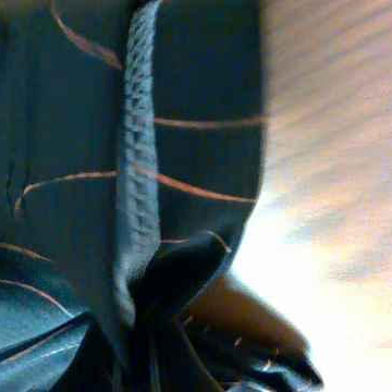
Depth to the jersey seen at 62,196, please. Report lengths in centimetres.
Somewhere near 10.8 cm.
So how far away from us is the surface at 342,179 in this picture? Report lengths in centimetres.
Maybe 10.3 cm.
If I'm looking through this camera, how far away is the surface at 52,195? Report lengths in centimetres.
It's about 10.8 cm away.
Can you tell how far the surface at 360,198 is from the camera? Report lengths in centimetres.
Maybe 10.7 cm.
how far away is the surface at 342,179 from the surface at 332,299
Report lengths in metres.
I'd say 0.044 m.
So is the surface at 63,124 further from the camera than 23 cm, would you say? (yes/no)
No
